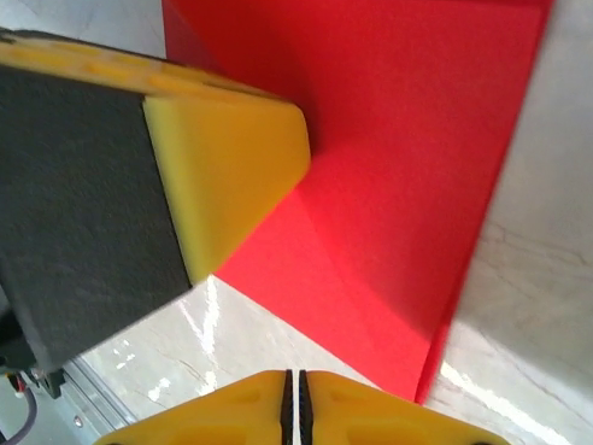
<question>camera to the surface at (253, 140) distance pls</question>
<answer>9.0 cm</answer>
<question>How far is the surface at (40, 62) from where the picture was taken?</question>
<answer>7.8 cm</answer>
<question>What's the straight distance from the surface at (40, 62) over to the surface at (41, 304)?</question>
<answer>4.2 cm</answer>
